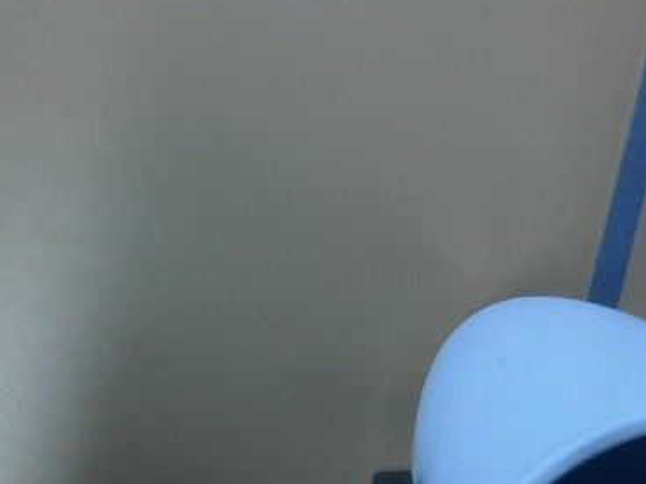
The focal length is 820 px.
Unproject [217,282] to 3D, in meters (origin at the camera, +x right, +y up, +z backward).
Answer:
(-0.031, -0.012, -0.244)

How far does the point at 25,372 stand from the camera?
243 millimetres

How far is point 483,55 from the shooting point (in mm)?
246

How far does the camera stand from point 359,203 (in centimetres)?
24.5

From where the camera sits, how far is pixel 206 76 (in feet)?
0.804

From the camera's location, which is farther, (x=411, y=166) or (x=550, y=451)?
(x=411, y=166)

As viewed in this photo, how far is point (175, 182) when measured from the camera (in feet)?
0.801

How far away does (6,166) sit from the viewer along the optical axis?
24.4cm

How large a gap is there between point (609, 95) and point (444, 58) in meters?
0.052

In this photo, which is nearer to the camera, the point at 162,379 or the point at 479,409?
the point at 479,409

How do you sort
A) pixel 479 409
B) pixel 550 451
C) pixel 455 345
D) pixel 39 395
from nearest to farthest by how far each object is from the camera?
pixel 550 451, pixel 479 409, pixel 455 345, pixel 39 395

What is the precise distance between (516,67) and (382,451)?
123 millimetres

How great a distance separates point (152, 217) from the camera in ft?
0.800

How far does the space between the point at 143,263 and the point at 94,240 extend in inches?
0.63

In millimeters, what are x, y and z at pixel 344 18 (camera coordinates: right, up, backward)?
(6, 67, -246)

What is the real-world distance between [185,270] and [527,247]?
0.103m

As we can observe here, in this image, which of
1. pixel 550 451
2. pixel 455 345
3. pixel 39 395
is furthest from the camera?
pixel 39 395

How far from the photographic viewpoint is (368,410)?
0.243 meters

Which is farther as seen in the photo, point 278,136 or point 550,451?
point 278,136

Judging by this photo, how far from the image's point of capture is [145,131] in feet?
0.802

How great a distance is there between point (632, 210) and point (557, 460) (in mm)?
141

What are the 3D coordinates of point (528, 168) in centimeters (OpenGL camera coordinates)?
(6.2, 2.2, -24.5)

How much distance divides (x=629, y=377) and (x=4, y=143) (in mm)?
185
